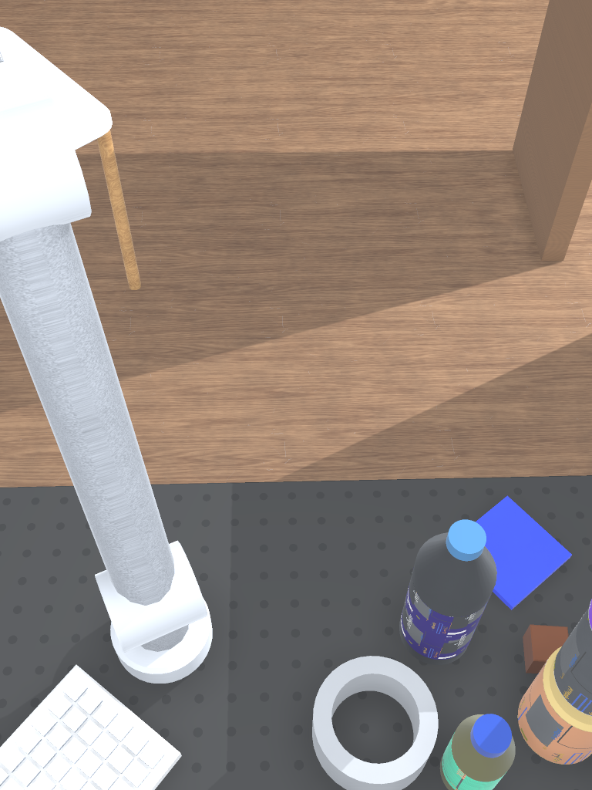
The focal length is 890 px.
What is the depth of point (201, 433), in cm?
180.4
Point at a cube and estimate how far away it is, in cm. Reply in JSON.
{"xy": [542, 645], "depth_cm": 82.2}
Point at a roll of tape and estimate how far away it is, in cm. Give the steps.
Pixel: (391, 685)
Endpoints: (313, 722), (437, 722)
Size in the image = 437 − 313 = 124 px
True size ≈ 10.7 cm
Depth = focal length × true size / size in the image = 890 × 10.7 / 124 = 76.8 cm
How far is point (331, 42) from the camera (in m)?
2.597
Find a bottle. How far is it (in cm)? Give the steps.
Pixel: (447, 593)
Endpoints: (410, 581), (487, 602)
Size in the image = √((487 − 410)² + (602 − 581)²) = 80 px
True size ≈ 6.6 cm
Depth = focal length × true size / size in the image = 890 × 6.6 / 80 = 73.4 cm
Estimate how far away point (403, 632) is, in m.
0.844
